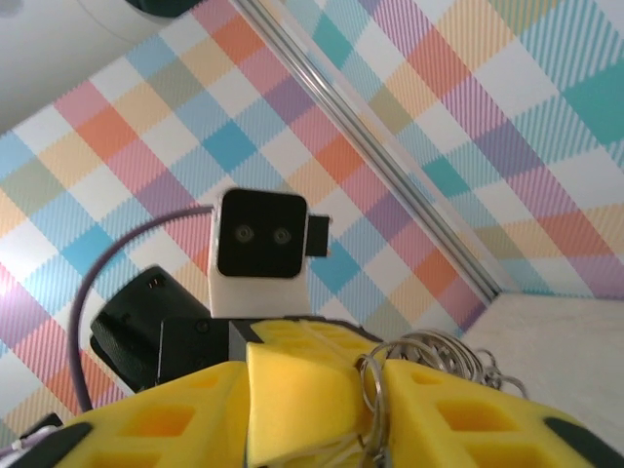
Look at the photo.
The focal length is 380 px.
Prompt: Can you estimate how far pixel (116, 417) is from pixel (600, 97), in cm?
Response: Around 56.7 cm

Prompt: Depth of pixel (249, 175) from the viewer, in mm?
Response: Around 832 mm

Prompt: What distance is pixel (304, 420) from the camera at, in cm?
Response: Around 9.9 cm

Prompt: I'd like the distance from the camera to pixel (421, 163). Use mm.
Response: Around 801 mm

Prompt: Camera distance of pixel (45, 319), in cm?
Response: Around 72.2 cm

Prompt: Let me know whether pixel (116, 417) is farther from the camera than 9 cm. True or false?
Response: False

